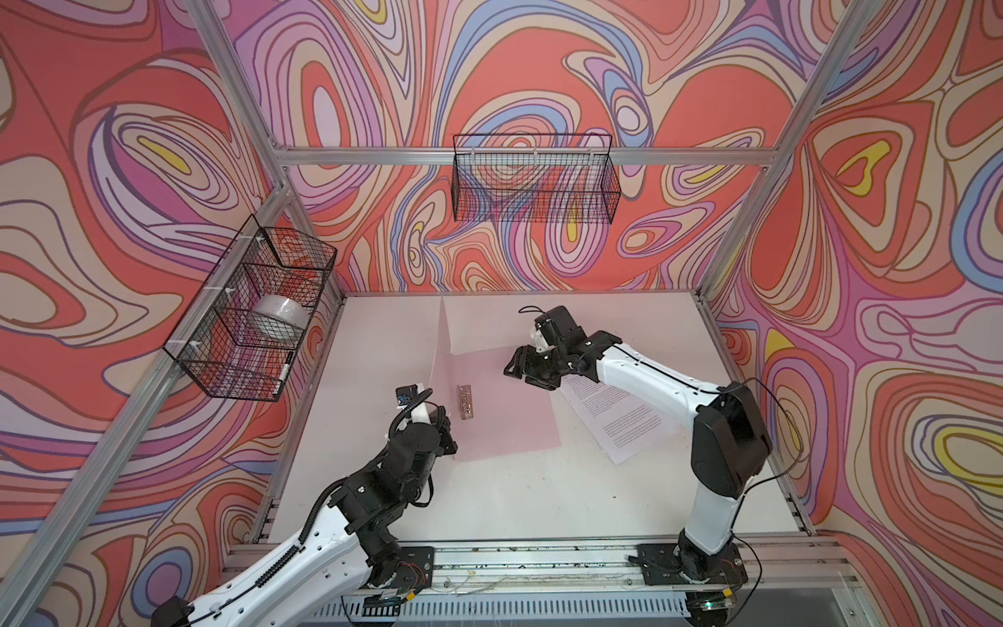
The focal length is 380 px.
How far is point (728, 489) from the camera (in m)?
0.493
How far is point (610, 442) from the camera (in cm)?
91.4
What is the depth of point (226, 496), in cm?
76.3
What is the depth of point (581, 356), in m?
0.650
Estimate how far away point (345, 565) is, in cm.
60.4
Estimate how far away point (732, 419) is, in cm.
53.9
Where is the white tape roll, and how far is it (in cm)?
(275, 315), 72.5 cm
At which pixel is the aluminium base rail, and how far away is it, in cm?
(590, 579), 73.5 cm
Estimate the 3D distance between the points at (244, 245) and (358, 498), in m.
0.586
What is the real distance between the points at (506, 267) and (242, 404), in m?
0.780
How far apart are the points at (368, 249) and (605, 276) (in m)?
0.745
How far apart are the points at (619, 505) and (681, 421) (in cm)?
39.0
